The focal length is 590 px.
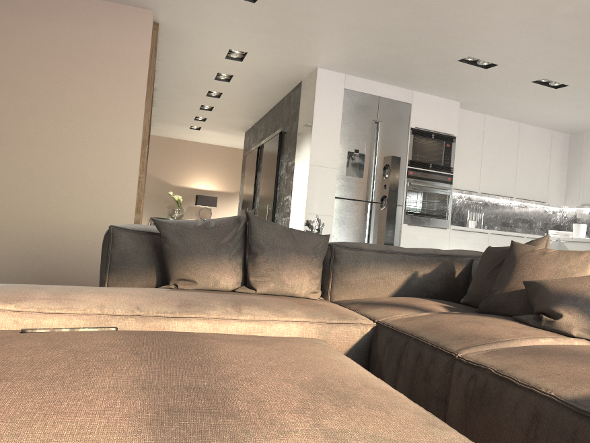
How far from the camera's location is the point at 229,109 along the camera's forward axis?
351 inches

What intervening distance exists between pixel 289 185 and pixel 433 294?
401 cm

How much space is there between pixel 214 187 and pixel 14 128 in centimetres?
778

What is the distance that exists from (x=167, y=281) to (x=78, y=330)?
4.45 ft

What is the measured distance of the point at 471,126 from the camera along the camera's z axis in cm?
736

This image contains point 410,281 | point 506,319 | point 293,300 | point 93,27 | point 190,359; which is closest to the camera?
point 190,359

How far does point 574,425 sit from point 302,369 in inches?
22.9

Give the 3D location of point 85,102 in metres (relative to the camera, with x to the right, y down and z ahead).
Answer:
(-1.68, -0.96, 5.06)

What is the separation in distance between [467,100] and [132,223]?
4.09m

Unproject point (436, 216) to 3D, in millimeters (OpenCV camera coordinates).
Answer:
(1670, -60, 6870)

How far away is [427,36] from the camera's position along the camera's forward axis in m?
4.95

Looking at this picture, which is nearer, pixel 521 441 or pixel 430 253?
pixel 521 441

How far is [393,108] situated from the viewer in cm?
661

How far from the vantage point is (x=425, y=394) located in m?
1.81

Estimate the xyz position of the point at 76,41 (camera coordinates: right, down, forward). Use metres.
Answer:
(-1.75, -1.45, 5.04)

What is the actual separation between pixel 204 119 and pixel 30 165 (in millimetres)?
5366

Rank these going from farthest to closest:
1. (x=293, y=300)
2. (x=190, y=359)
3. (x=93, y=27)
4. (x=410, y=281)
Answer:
1. (x=93, y=27)
2. (x=410, y=281)
3. (x=293, y=300)
4. (x=190, y=359)

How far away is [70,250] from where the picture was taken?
5.02 metres

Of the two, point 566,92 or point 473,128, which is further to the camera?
point 473,128

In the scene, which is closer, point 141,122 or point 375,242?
point 141,122

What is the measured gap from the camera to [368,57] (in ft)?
18.8

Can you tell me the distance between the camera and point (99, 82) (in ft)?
16.7

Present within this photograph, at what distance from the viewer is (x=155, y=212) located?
12249 millimetres
